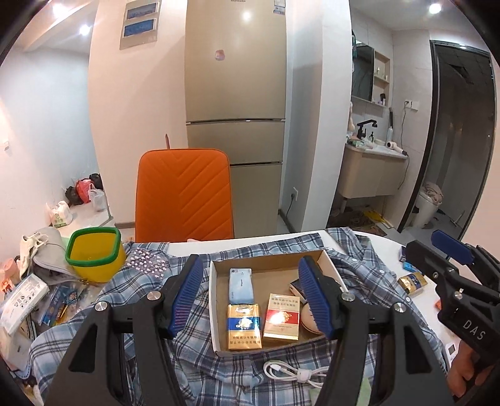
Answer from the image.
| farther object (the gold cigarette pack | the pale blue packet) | pale blue packet |
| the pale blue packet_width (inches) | 1.7 |
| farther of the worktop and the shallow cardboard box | worktop |
